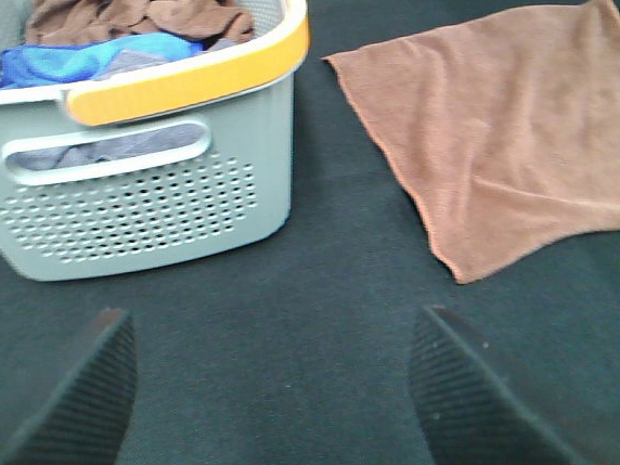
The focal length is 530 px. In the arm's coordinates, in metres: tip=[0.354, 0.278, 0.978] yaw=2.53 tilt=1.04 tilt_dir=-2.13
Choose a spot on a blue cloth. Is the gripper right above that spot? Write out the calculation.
Blue cloth: at (89, 56)
Spot straight below the gripper: below the image
Gap right in the image ≈ -0.180 m
Gap up in the image ≈ 0.370 m
Image right, in the arm's axes = (cos(yaw), sin(yaw)) = (cos(2.53), sin(2.53)) = (-0.819, 0.574)
Image up, in the arm's axes = (-sin(yaw), cos(yaw)) = (-0.574, -0.819)
Move = gap right × image right + gap up × image up = -0.180 × (-0.819, 0.574) + 0.370 × (-0.574, -0.819) = (-0.065, -0.406) m
New position = tip + move = (0.354, 0.278) + (-0.065, -0.406) = (0.289, -0.128) m
Distance to move = √((-0.065)² + (-0.406)²) = 0.411 m
Lined up (within 0.02 m)? 0.411 ≥ 0.02, so no
